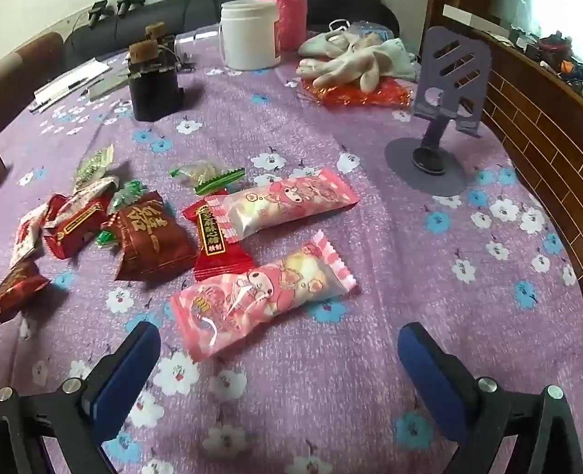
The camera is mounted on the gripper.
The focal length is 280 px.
Please tell me the depth of point 58,119 as seen from the camera. In cm, please.
31.8 centimeters.
depth of the white plastic jar seen at 248,36 relative to the purple tablecloth seen at 328,392, how much more
In cm, please.
18.9 centimeters.
Report the depth value at the purple phone stand seen at 442,116. In cm, please.
18.5 centimeters.
Camera distance of the pink knitted sleeve seen at 287,19? In cm, please.
35.7 centimeters.
Distance of point 458,103 from the lens? In cm, please.
17.4 centimeters.
From where this photo was taken, how far away is point 486,138? In cm, please.
23.0 centimeters.
